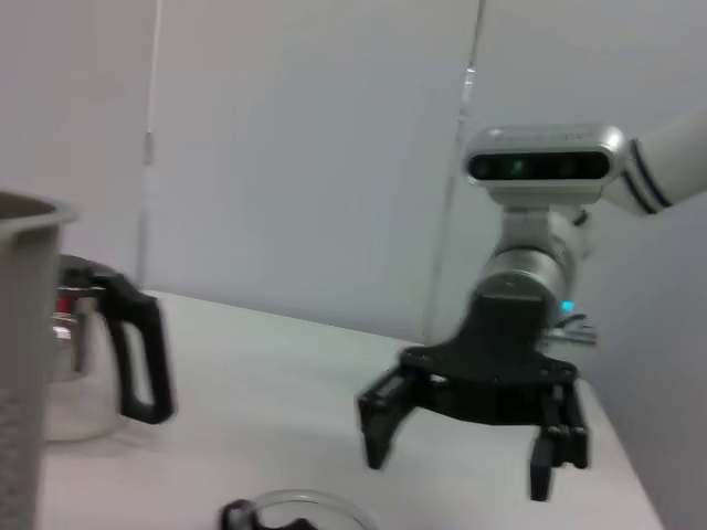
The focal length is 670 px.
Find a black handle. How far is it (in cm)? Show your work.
Pixel: (124, 304)
Endpoints: (121, 275), (153, 423)
Apparent span = sqrt((153 - 121)^2 + (423 - 275)^2) = 151 px
Actual span: about 11.0 cm
Depth = focal length * actual span / apparent span = 670 * 11.0 / 151 = 48.8 cm
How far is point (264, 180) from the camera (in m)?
0.857
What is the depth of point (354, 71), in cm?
81.5
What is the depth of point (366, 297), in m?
0.874
